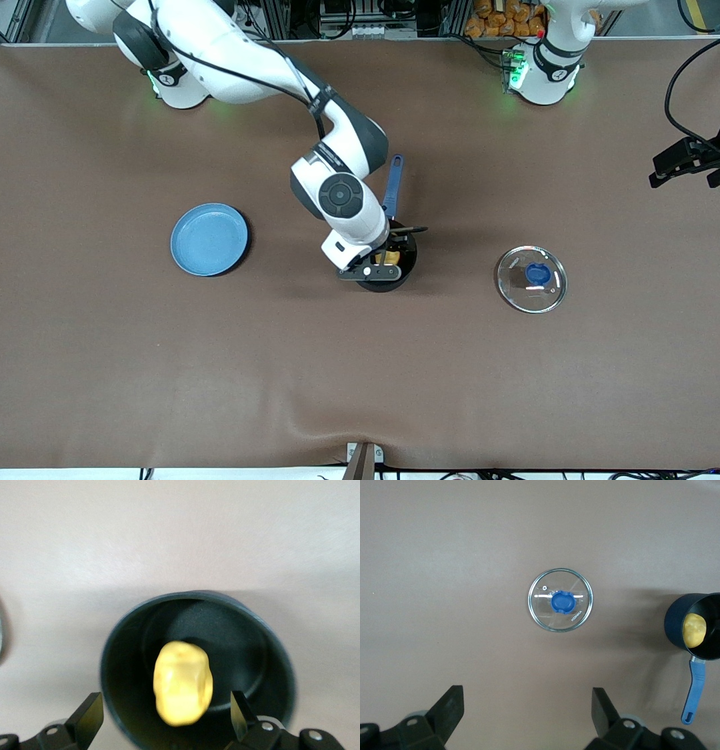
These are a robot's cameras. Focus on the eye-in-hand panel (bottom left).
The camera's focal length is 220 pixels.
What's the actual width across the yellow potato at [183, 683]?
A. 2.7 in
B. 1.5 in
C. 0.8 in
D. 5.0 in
A.
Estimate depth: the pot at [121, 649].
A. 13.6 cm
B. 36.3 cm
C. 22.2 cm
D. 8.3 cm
C.
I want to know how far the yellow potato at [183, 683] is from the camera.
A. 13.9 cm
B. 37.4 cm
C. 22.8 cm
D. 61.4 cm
C.
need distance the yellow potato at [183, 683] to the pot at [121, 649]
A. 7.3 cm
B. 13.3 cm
A.
